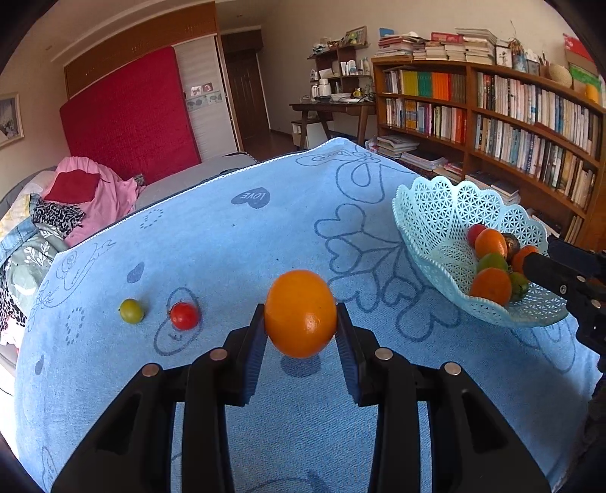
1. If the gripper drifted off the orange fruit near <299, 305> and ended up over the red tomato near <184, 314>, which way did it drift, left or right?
left
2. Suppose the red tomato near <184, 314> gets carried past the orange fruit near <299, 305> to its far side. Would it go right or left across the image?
right
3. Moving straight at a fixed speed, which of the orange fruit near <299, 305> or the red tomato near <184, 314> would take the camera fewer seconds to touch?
the orange fruit
